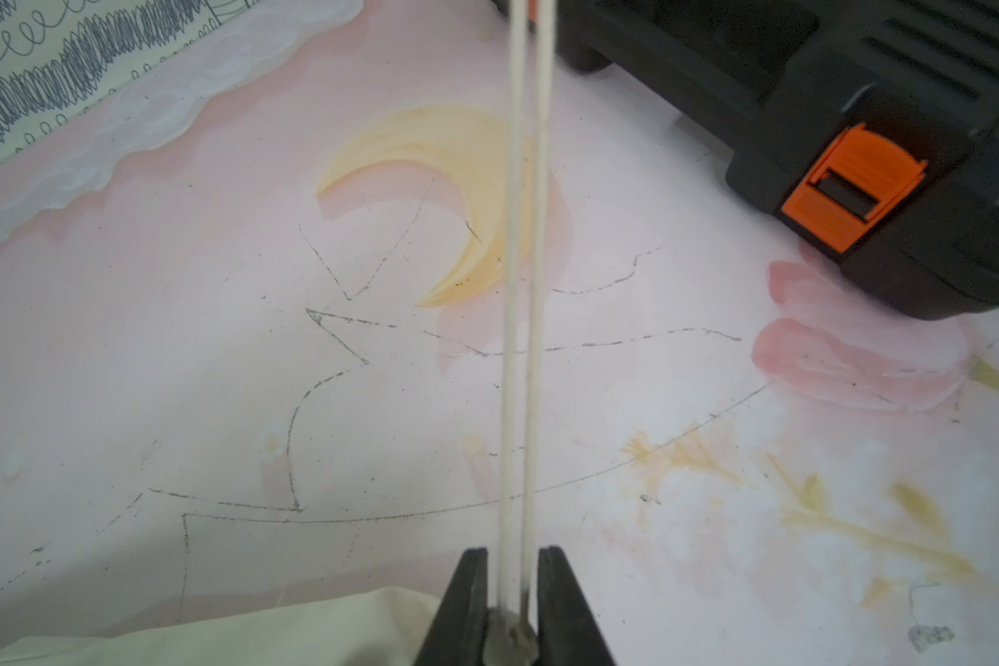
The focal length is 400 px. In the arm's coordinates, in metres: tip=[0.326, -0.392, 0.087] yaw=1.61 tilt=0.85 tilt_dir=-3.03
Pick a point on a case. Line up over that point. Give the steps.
Case: at (875, 61)
Where the gripper would land: (530, 546)
Gap right in the image ~ 0.151 m
Gap up in the image ~ 0.175 m
Image right, in the arm's axes = (cos(yaw), sin(yaw)) = (cos(1.61), sin(1.61)) = (-0.039, 0.999)
Image up, in the arm's axes = (-sin(yaw), cos(yaw)) = (-0.999, -0.039)
Move = gap right * image right + gap up * image up = 0.151 * (-0.039, 0.999) + 0.175 * (-0.999, -0.039) = (-0.181, 0.144) m
Target = tip + move = (0.326, -0.392) + (-0.181, 0.144) = (0.145, -0.248) m
Length of the move = sqrt((-0.181)**2 + 0.144**2) = 0.231 m
Lined up before the move (within 0.02 m)? 0.231 >= 0.02, so no
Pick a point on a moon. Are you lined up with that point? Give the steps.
Moon: at (418, 138)
Where the gripper would land: (530, 546)
Gap right in the image ~ -0.071 m
Gap up in the image ~ 0.237 m
Image right, in the arm's axes = (cos(yaw), sin(yaw)) = (cos(1.61), sin(1.61)) = (-0.039, 0.999)
Image up, in the arm's axes = (-sin(yaw), cos(yaw)) = (-0.999, -0.039)
Move = gap right * image right + gap up * image up = -0.071 * (-0.039, 0.999) + 0.237 * (-0.999, -0.039) = (-0.234, -0.080) m
Target = tip + move = (0.326, -0.392) + (-0.234, -0.080) = (0.092, -0.472) m
Length of the move = sqrt((-0.234)**2 + (-0.080)**2) = 0.247 m
Lined up (within 0.02 m)? 0.247 >= 0.02, so no
